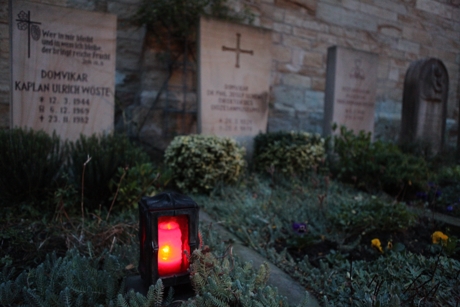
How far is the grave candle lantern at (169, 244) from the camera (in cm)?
126.3
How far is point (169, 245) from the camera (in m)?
1.27
